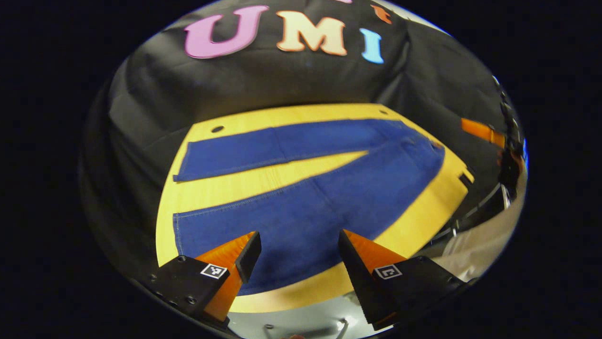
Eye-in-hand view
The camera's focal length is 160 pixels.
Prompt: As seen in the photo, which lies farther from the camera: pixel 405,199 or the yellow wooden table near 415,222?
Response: pixel 405,199

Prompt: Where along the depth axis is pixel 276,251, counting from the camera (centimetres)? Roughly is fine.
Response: 18 cm

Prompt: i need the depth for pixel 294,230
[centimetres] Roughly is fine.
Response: 21 cm

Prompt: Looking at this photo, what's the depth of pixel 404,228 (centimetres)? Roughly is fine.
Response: 20 cm

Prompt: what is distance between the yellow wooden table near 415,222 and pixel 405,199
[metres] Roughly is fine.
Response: 0.06 m

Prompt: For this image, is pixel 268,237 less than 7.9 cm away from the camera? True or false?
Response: false

